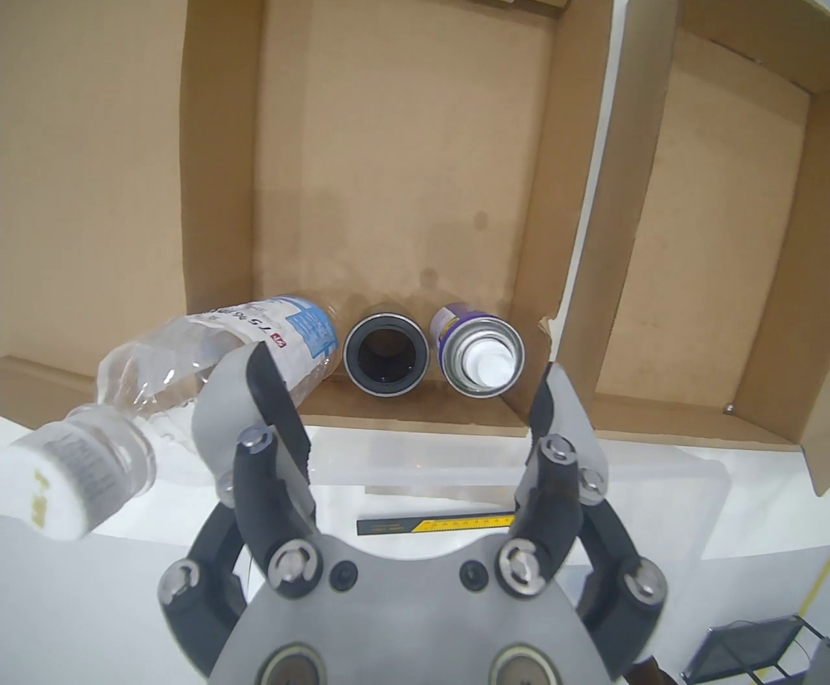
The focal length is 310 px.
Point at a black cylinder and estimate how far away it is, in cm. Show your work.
Position in the image: (386, 353)
Edge pixels: (343, 355), (429, 355)
Span in the image = 429 - 343 = 86 px
True span ≈ 5.0 cm
Distance = focal length × true span / span in the image = 310 × 5.0 / 86 = 18.0 cm
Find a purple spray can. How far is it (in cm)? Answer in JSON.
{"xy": [483, 357], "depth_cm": 14.8}
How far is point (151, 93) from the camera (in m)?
0.148
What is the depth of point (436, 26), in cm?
19.6
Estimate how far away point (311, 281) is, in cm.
23.4
